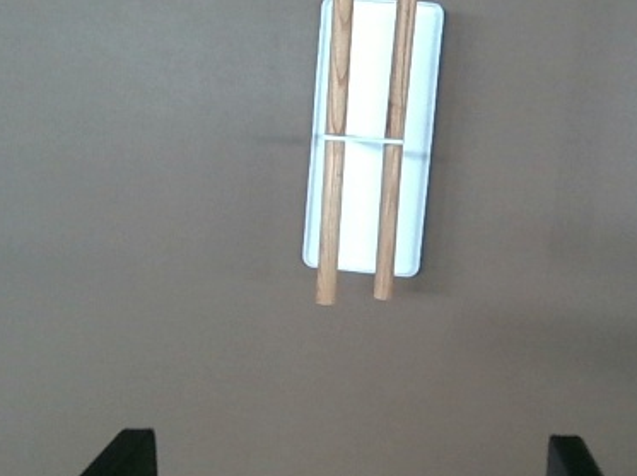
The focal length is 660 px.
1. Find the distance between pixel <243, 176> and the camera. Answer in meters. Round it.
0.61 m
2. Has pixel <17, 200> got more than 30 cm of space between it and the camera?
yes
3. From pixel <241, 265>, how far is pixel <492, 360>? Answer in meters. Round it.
0.25 m
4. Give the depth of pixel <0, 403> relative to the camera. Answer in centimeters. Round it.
68 cm
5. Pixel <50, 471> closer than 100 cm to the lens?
yes
